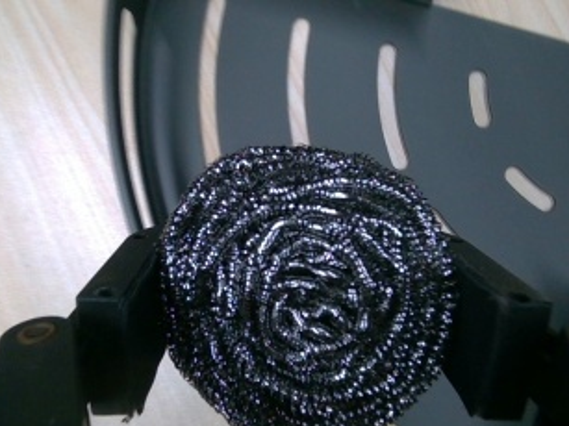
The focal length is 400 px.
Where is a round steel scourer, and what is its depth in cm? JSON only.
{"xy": [308, 282], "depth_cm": 7.4}
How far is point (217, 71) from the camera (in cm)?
18.3
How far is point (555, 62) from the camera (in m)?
0.176
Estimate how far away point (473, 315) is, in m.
0.074
